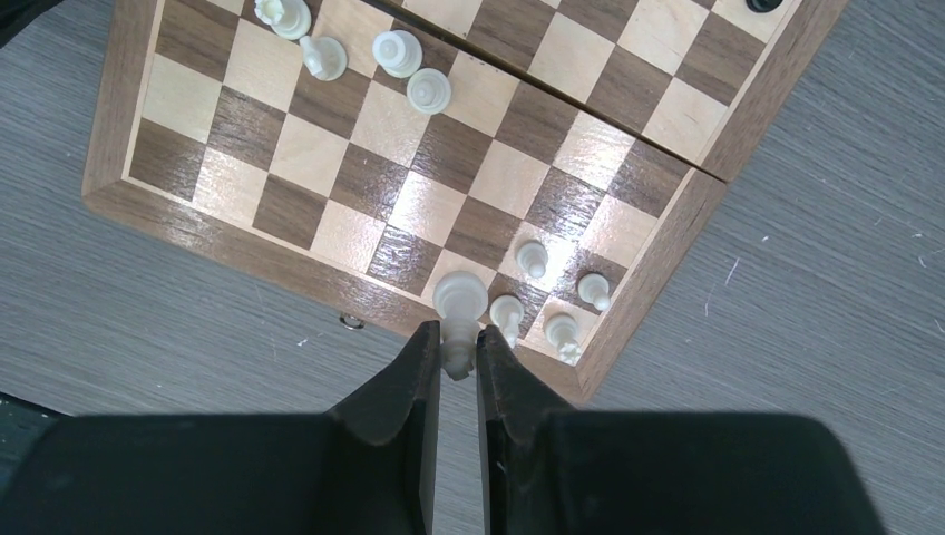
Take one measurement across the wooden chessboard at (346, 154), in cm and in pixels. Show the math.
True size ≈ 28.5 cm
Edges: (106, 57), (664, 282)
Size in pixels = √((664 − 106)² + (282 − 57)²) = 602 px
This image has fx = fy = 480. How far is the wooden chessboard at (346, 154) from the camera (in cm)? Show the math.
Distance = focal length × true size ÷ size in pixels = 480 × 28.5 ÷ 602 = 22.7 cm
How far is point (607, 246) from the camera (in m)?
0.245
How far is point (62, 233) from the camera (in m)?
0.266
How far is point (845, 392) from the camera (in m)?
0.308
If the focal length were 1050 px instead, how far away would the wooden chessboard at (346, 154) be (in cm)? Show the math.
Distance = focal length × true size ÷ size in pixels = 1050 × 28.5 ÷ 602 = 49.7 cm
